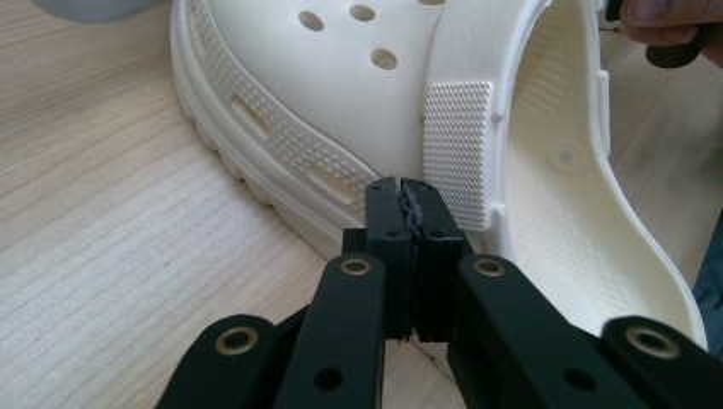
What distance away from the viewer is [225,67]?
0.129m

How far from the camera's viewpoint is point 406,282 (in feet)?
0.267

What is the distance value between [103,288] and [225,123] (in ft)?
0.233

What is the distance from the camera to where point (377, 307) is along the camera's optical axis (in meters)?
0.063

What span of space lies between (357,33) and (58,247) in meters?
0.127

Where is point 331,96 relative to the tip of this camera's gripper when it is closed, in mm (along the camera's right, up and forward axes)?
(-20, 38, 12)

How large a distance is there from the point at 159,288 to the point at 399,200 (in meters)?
0.094

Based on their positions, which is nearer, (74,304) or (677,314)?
(74,304)

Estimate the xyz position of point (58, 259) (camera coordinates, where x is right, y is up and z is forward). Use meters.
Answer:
(-0.103, -0.019, 0.124)

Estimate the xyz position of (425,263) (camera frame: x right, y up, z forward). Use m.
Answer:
(0.014, -0.013, 0.080)

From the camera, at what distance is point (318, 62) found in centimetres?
12.4

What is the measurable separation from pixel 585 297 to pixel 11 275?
219mm

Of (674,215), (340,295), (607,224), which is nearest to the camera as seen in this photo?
(340,295)

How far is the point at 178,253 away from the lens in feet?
0.450

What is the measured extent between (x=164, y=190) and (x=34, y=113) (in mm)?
55

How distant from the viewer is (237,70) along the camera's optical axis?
0.417 ft

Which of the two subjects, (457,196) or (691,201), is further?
(691,201)

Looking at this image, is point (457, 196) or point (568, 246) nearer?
point (457, 196)

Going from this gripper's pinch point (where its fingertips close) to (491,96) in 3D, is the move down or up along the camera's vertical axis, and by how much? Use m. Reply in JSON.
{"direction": "up", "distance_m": 0.028}

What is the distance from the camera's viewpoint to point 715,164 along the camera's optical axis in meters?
0.275

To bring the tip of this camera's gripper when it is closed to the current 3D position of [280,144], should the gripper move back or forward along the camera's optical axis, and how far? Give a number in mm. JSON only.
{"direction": "forward", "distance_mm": 19}

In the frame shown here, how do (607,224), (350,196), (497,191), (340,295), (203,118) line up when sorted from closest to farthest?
(340,295) < (497,191) < (350,196) < (203,118) < (607,224)

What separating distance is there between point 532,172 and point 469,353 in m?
0.123

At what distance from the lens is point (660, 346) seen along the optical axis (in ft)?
0.185

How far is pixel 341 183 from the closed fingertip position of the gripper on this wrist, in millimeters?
19

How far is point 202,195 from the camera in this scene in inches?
5.80

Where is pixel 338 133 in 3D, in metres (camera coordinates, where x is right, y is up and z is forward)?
(-0.008, 0.024, 0.124)
